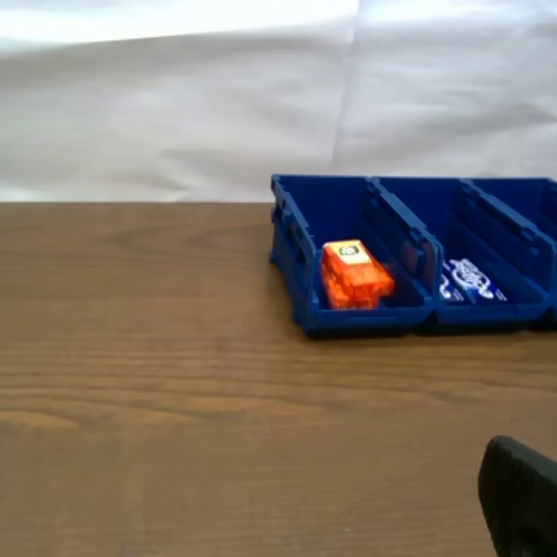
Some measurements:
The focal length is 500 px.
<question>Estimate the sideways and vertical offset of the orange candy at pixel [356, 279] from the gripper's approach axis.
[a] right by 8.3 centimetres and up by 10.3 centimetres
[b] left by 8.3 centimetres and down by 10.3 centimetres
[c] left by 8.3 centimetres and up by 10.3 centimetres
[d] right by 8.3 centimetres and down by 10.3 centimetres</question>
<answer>d</answer>
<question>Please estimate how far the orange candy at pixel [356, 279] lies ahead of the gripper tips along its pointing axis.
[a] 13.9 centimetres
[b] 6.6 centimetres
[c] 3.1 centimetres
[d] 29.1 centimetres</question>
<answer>d</answer>
